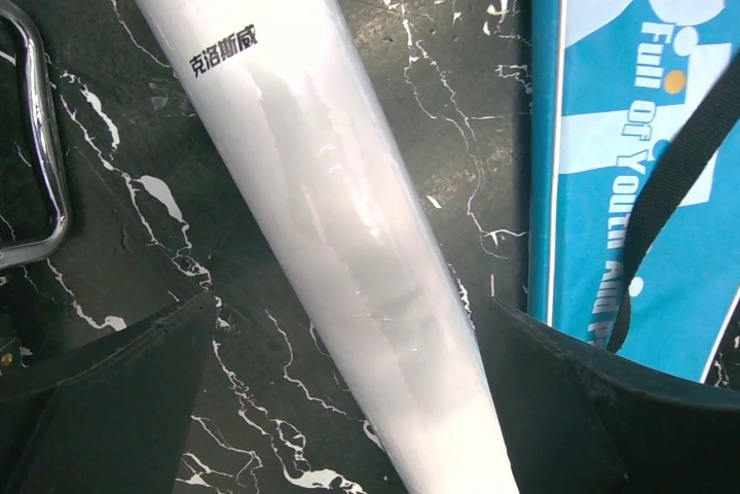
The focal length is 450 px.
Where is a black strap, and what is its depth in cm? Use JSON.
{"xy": [680, 165], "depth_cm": 23.6}
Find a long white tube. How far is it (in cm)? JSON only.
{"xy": [263, 57], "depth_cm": 14.0}
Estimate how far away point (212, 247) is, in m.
0.219
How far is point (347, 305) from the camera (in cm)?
17.7
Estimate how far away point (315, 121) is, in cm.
15.0
